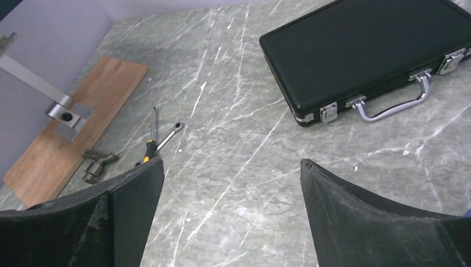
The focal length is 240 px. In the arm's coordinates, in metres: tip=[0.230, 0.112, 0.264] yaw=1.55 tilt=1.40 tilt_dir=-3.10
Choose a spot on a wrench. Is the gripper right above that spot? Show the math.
Wrench: at (179, 125)
Where the gripper would land: (295, 225)
Error right in the picture ≈ -0.230 m
Error up in the picture ≈ 0.217 m
Picture right, in the arm's axes = (cos(yaw), sin(yaw)) = (cos(1.55), sin(1.55)) = (0.021, 1.000)
Picture up, in the arm's axes = (-sin(yaw), cos(yaw)) = (-1.000, 0.021)
Move = error right × picture right + error up × picture up = -0.230 × (0.021, 1.000) + 0.217 × (-1.000, 0.021) = (-0.222, -0.225) m
Target = tip + move = (0.230, 0.112) + (-0.222, -0.225) = (0.008, -0.113) m
Distance to move = √((-0.222)² + (-0.225)²) = 0.316 m
Lined up (within 0.02 m)? 0.316 ≥ 0.02, so no
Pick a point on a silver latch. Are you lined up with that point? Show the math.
Silver latch: at (454, 58)
Where the gripper would land: (295, 225)
Error right in the picture ≈ 0.265 m
Error up in the picture ≈ 0.216 m
Picture right, in the arm's axes = (cos(yaw), sin(yaw)) = (cos(1.55), sin(1.55)) = (0.021, 1.000)
Picture up, in the arm's axes = (-sin(yaw), cos(yaw)) = (-1.000, 0.021)
Move = error right × picture right + error up × picture up = 0.265 × (0.021, 1.000) + 0.216 × (-1.000, 0.021) = (-0.210, 0.270) m
Target = tip + move = (0.230, 0.112) + (-0.210, 0.270) = (0.020, 0.382) m
Distance to move = √((-0.210)² + 0.270²) = 0.342 m
Lined up (within 0.02 m)? 0.342 ≥ 0.02, so no
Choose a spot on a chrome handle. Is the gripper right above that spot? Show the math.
Chrome handle: at (355, 103)
Where the gripper would land: (295, 225)
Error right in the picture ≈ 0.120 m
Error up in the picture ≈ 0.176 m
Picture right, in the arm's axes = (cos(yaw), sin(yaw)) = (cos(1.55), sin(1.55)) = (0.021, 1.000)
Picture up, in the arm's axes = (-sin(yaw), cos(yaw)) = (-1.000, 0.021)
Move = error right × picture right + error up × picture up = 0.120 × (0.021, 1.000) + 0.176 × (-1.000, 0.021) = (-0.173, 0.124) m
Target = tip + move = (0.230, 0.112) + (-0.173, 0.124) = (0.057, 0.236) m
Distance to move = √((-0.173)² + 0.124²) = 0.213 m
Lined up (within 0.02 m)? 0.213 ≥ 0.02, so no
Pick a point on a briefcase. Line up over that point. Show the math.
Briefcase: at (365, 47)
Where the gripper would land: (295, 225)
Error right in the picture ≈ 0.152 m
Error up in the picture ≈ 0.257 m
Picture right, in the arm's axes = (cos(yaw), sin(yaw)) = (cos(1.55), sin(1.55)) = (0.021, 1.000)
Picture up, in the arm's axes = (-sin(yaw), cos(yaw)) = (-1.000, 0.021)
Move = error right × picture right + error up × picture up = 0.152 × (0.021, 1.000) + 0.257 × (-1.000, 0.021) = (-0.254, 0.157) m
Target = tip + move = (0.230, 0.112) + (-0.254, 0.157) = (-0.024, 0.269) m
Distance to move = √((-0.254)² + 0.157²) = 0.299 m
Lined up to begin with (within 0.02 m)? 0.299 ≥ 0.02, so no
